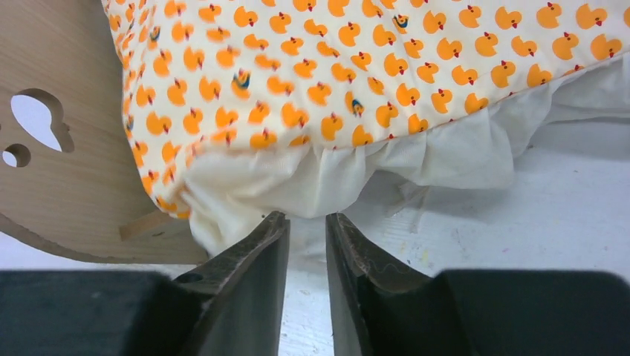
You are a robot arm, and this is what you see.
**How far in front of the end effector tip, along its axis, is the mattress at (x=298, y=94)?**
Approximately 86 mm.

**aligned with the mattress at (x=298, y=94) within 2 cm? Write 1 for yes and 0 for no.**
1

